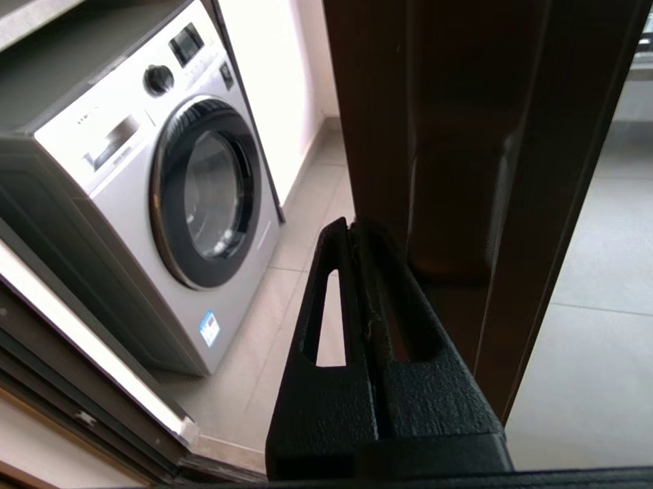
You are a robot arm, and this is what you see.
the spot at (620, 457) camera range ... 99 centimeters
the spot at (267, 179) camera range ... 145 centimeters
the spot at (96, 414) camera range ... 84 centimeters
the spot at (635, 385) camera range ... 109 centimeters
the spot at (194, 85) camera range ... 104 centimeters
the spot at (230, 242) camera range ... 125 centimeters
